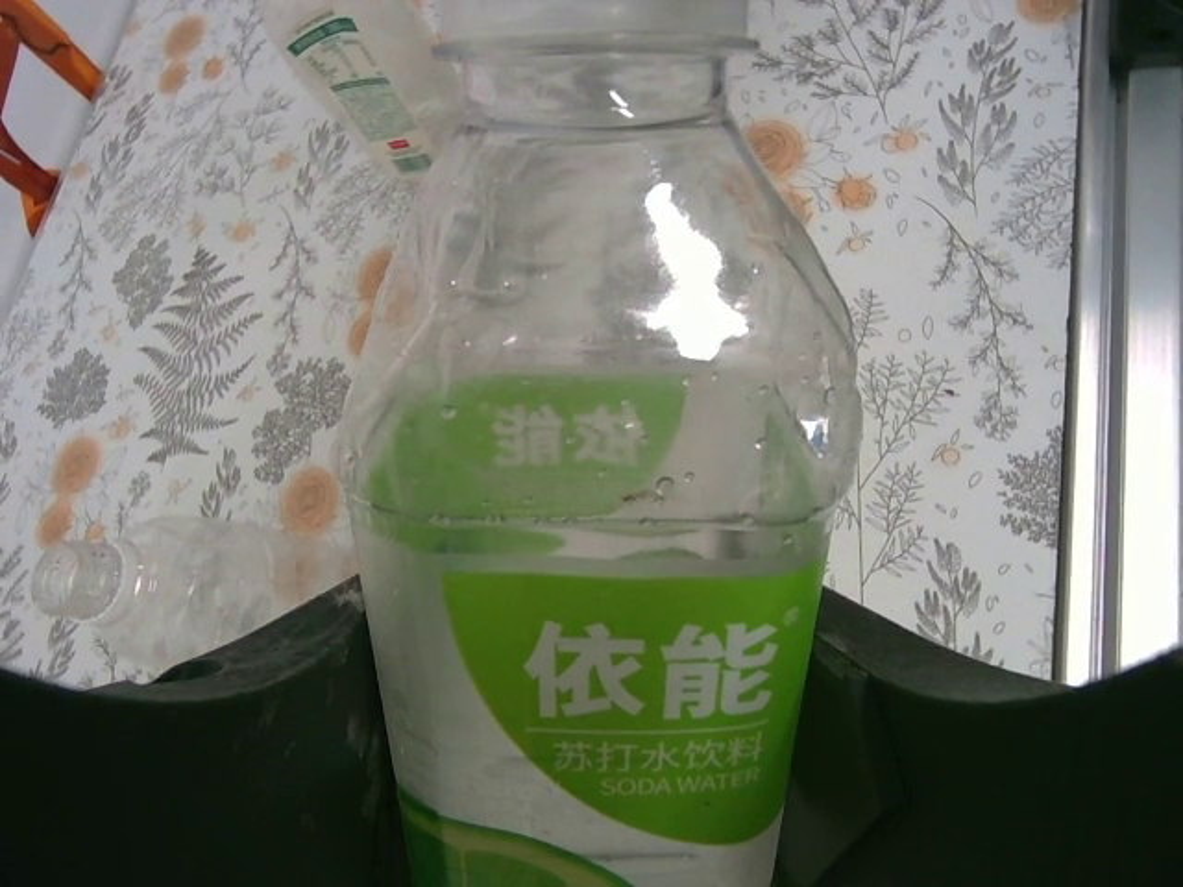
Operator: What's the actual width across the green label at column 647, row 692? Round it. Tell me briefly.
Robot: The green label at column 647, row 692: about 3 cm.
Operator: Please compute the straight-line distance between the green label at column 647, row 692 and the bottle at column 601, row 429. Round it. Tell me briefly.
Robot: roughly 3 cm
